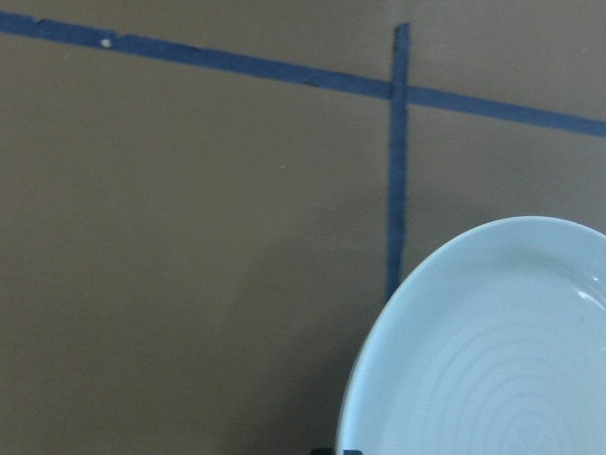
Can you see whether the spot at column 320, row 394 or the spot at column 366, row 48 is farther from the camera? the spot at column 366, row 48
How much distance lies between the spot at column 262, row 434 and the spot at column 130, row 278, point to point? 8.5 cm
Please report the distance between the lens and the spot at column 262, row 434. 19.5 cm
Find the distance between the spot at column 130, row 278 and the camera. 19.1 cm
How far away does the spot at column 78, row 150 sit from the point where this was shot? 19.6 cm
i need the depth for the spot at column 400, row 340 19.2 cm
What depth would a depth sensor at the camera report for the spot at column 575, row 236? 20.9 cm
